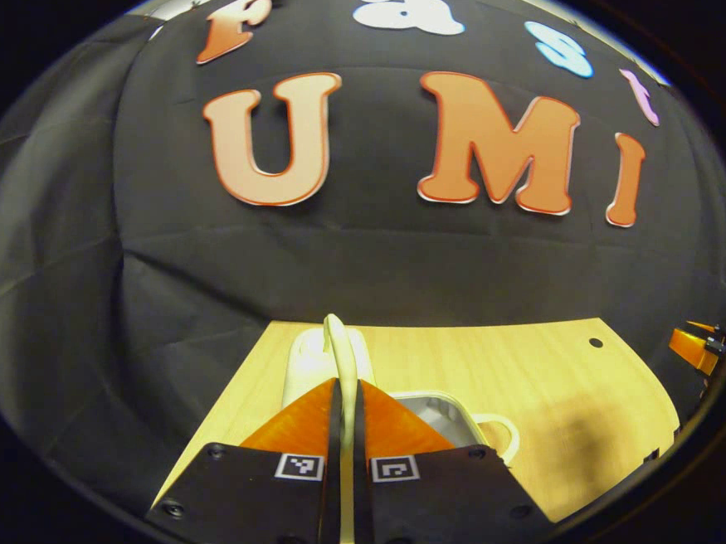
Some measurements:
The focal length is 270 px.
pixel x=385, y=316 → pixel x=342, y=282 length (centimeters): 16.6
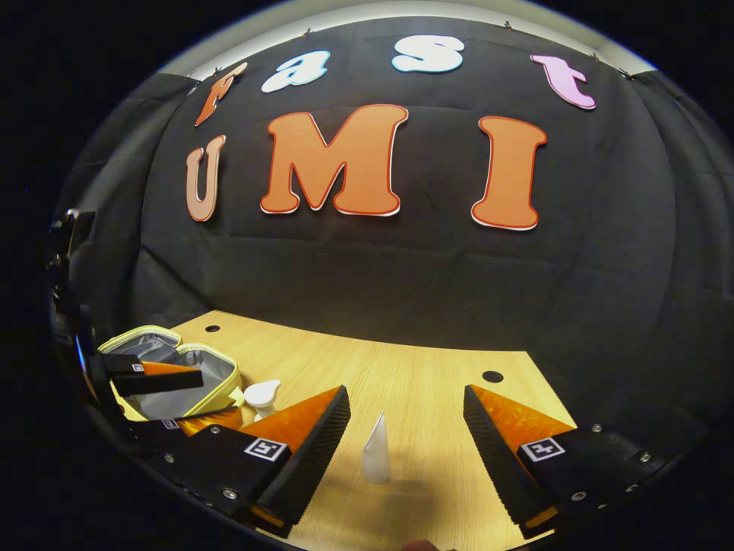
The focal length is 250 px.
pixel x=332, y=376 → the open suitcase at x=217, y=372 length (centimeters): 26.9
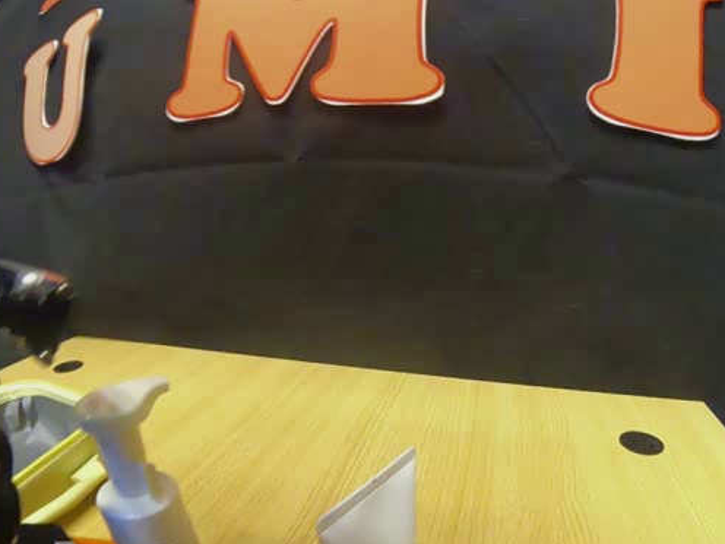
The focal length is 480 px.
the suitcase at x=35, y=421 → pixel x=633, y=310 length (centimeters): 72.0
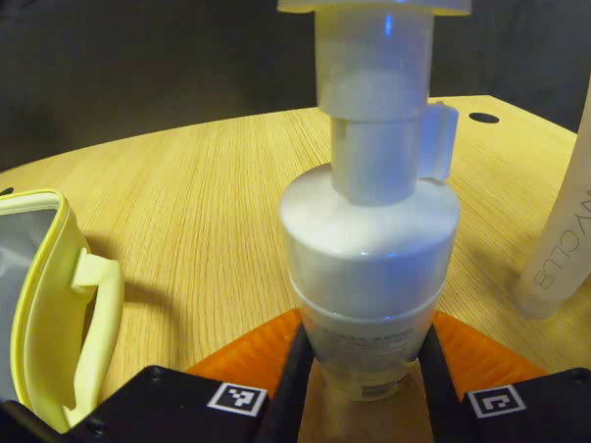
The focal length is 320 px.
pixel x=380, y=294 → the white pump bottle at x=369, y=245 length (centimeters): 1.7
